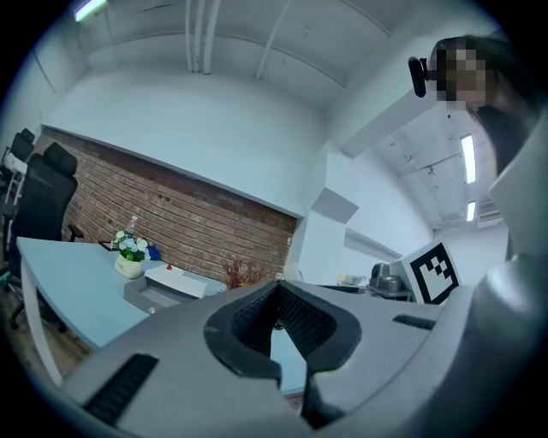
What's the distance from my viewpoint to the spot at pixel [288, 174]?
1075 mm
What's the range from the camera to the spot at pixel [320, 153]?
1141 mm
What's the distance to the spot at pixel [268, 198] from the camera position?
968 mm
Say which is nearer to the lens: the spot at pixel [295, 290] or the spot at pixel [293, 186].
the spot at pixel [295, 290]
